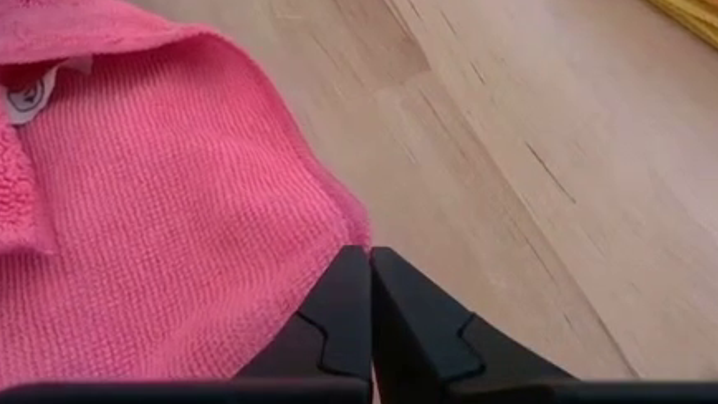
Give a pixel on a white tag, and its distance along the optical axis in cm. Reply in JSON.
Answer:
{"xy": [32, 90], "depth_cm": 16.8}

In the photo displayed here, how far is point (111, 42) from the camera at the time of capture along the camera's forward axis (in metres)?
0.166

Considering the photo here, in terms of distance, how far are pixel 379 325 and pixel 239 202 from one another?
79 millimetres

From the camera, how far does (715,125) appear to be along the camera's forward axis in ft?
0.625

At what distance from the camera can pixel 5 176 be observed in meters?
0.144

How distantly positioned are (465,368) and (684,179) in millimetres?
152

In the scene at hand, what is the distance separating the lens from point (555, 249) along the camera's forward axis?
0.167 meters

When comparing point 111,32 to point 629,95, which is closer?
point 111,32

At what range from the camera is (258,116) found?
176 mm

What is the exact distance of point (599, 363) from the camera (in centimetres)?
15.3

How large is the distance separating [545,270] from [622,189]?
41mm

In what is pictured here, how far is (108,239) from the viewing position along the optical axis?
0.154 metres

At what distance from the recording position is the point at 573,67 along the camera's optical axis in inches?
7.88

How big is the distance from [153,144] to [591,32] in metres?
0.167

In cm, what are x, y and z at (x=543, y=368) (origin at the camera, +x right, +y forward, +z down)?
(2.1, 6.5, 1.9)

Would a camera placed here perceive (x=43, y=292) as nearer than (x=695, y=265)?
Yes

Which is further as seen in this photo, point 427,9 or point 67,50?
point 427,9

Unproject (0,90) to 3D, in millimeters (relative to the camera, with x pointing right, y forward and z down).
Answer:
(-114, 162, -35)
